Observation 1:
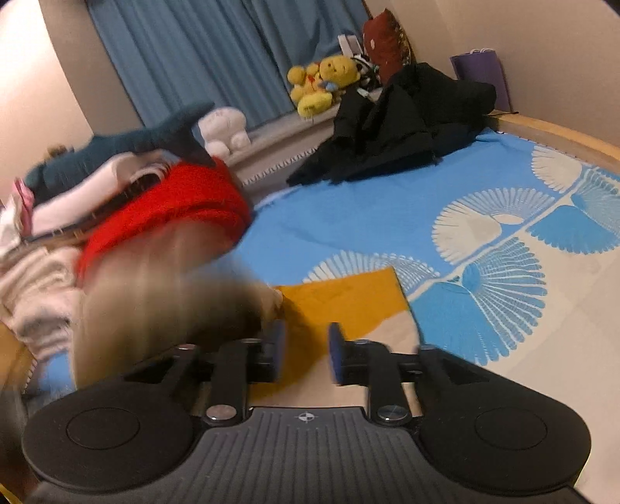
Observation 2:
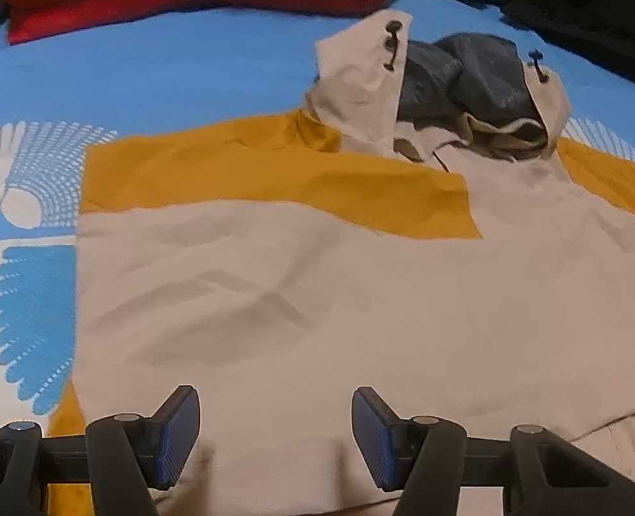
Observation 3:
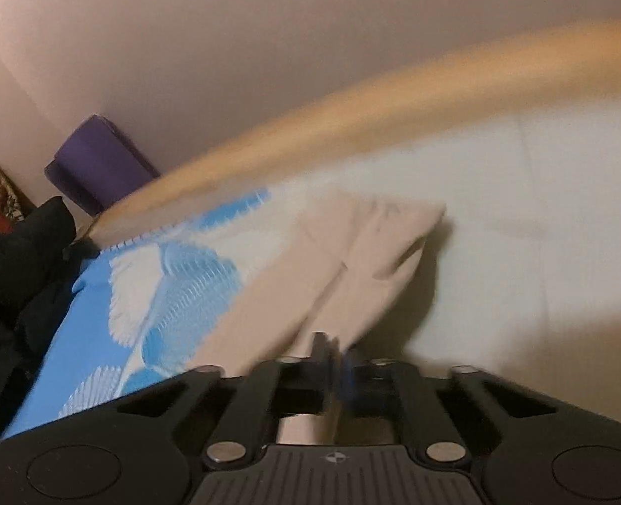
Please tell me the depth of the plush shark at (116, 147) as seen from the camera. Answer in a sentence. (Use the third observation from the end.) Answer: The range from the camera to the plush shark at (116, 147) is 76.1 cm.
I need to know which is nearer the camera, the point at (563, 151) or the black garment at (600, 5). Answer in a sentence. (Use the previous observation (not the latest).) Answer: When the point at (563, 151) and the black garment at (600, 5) are compared by distance to the camera, the closer is the point at (563, 151).
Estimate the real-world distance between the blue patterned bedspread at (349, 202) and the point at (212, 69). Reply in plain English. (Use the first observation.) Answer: Straight-line distance, the blue patterned bedspread at (349, 202) to the point at (212, 69): 150.4 cm.
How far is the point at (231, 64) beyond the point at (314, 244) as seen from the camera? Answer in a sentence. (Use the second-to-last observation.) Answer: From the camera, the point at (231, 64) is more distant than the point at (314, 244) by 23.0 cm.
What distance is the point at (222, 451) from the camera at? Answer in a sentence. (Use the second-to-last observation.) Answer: From where the picture was taken, the point at (222, 451) is about 20.2 cm away.
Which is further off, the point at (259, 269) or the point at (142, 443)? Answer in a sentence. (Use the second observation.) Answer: From the camera's viewpoint, the farther of the point at (259, 269) and the point at (142, 443) is the point at (259, 269).
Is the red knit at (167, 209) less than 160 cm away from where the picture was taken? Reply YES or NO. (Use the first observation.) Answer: YES.
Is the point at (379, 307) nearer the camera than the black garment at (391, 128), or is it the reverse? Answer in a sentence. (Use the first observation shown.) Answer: Comparing the point at (379, 307) with the black garment at (391, 128), the nearer to the camera is the point at (379, 307).
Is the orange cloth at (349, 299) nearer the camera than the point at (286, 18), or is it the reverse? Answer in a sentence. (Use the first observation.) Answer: Of the orange cloth at (349, 299) and the point at (286, 18), nearest the camera position is the orange cloth at (349, 299).
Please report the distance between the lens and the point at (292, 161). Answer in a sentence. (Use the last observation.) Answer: The distance from the camera to the point at (292, 161) is 37.2 cm.
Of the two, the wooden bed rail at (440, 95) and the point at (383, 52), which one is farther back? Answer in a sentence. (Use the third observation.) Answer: Comparing the wooden bed rail at (440, 95) with the point at (383, 52), the object at greater depth is the point at (383, 52).
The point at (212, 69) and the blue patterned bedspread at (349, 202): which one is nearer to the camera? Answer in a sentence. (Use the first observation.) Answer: Checking the point at (212, 69) against the blue patterned bedspread at (349, 202), the one with less depth is the blue patterned bedspread at (349, 202).
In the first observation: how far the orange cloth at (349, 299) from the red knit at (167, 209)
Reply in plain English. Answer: Straight-line distance, the orange cloth at (349, 299) to the red knit at (167, 209): 53.9 cm.
